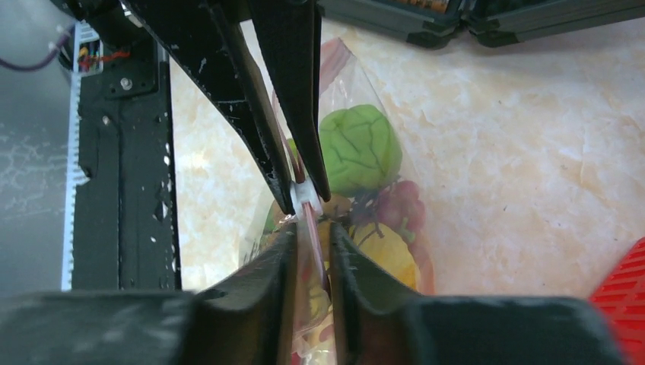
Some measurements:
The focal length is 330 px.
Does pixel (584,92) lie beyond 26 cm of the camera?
yes
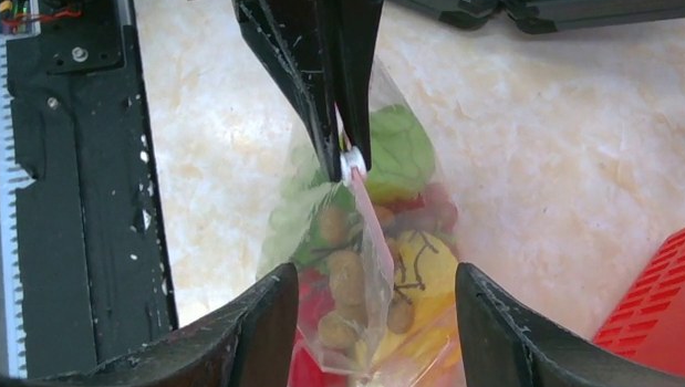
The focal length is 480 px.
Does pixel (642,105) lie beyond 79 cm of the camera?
no
